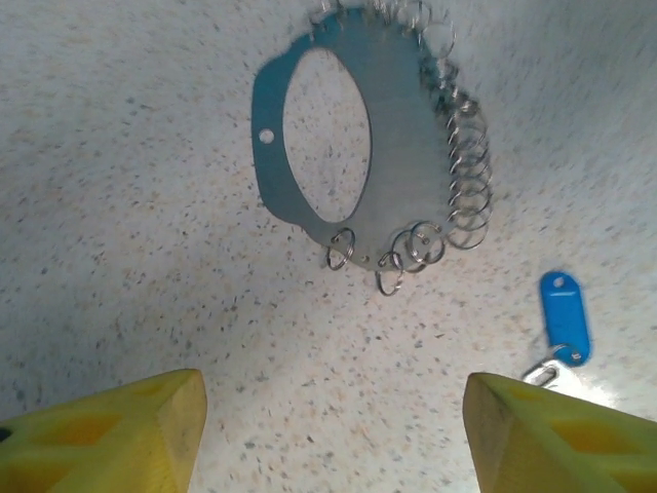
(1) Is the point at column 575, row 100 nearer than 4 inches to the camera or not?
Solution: nope
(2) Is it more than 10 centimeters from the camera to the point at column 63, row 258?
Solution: yep
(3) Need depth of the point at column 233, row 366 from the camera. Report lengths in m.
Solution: The depth is 0.203 meters.
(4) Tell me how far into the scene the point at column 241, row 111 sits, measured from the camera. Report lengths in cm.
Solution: Approximately 23.8 centimeters.
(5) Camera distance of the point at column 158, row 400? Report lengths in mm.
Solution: I'd estimate 75 millimeters.
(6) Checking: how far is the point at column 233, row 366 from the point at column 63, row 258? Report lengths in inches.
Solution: Best guess: 4.4 inches.
